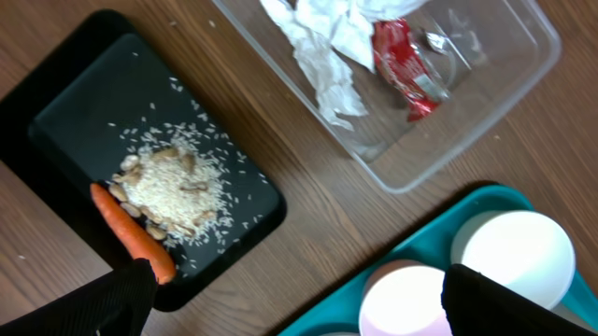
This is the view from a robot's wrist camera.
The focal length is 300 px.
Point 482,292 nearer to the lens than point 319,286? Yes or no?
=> yes
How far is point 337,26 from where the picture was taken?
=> about 29.1 cm
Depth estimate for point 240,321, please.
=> about 36.5 cm
